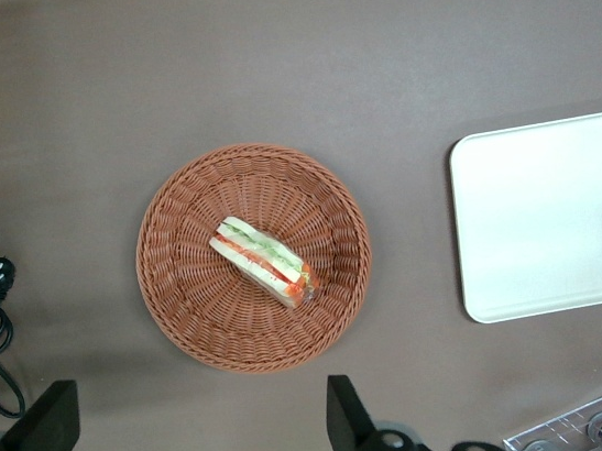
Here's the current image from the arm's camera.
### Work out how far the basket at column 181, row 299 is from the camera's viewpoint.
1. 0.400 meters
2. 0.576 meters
2

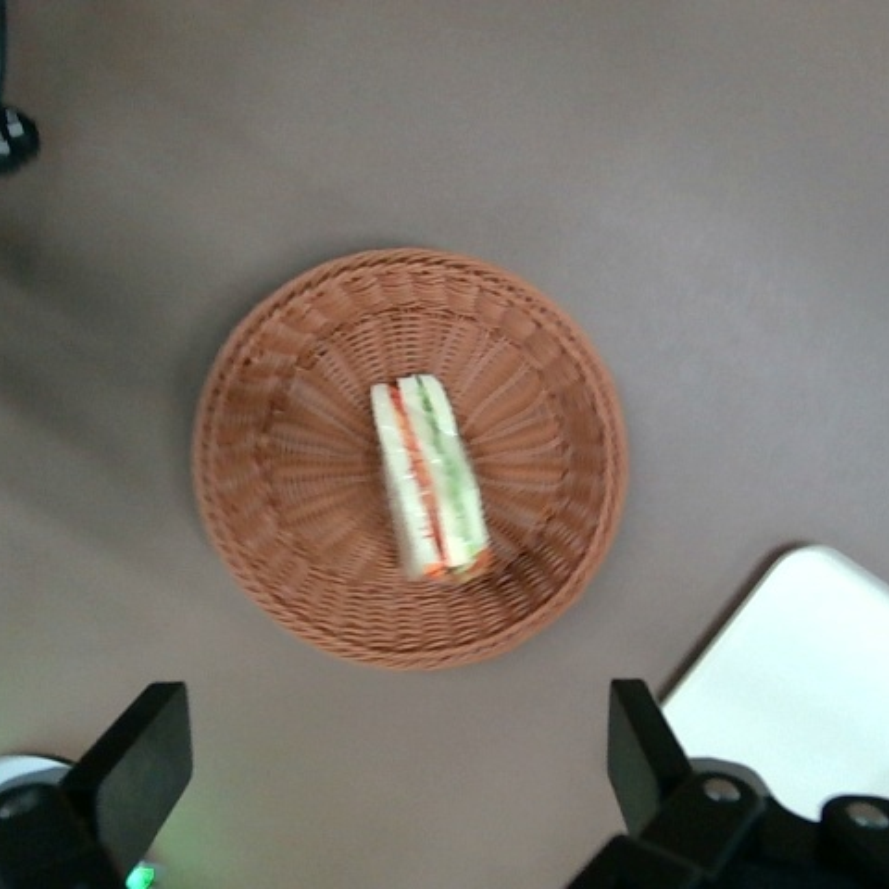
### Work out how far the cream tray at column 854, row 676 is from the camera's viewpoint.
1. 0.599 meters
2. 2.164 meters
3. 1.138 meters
1

